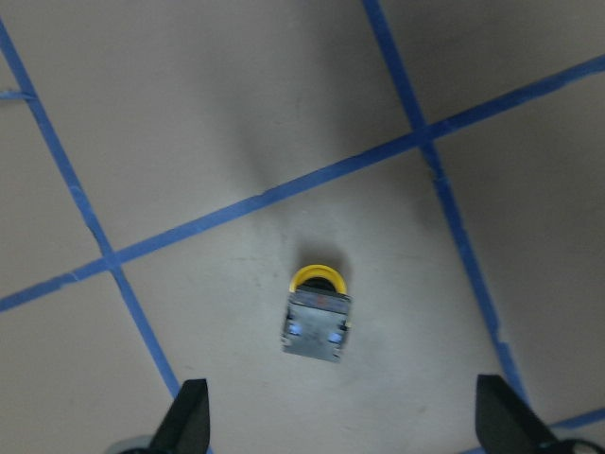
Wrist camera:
Operator: What's the range from the camera to the point at (410, 266)?
(A) 45 cm
(B) 31 cm
Robot: B
Operator: What's the distance from my viewpoint to the point at (456, 332)?
(A) 32 cm
(B) 58 cm
(C) 107 cm
Robot: A
Operator: The point at (24, 366) is how far from the camera?
(A) 56 cm
(B) 93 cm
(C) 34 cm
Robot: C
Operator: So how far away from us is the point at (274, 425) in this picture?
(A) 125 cm
(B) 65 cm
(C) 34 cm
Robot: C
Operator: What is the depth value of the point at (260, 257)?
(A) 52 cm
(B) 31 cm
(C) 19 cm
(D) 11 cm
Robot: B
